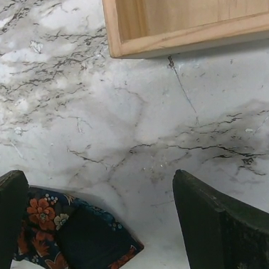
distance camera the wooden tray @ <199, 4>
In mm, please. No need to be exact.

153mm

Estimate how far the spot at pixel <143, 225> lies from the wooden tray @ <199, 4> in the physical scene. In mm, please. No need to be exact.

145mm

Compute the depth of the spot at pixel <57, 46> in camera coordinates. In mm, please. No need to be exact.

192mm

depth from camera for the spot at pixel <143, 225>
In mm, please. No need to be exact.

200mm

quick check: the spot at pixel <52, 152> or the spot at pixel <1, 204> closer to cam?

the spot at pixel <1, 204>

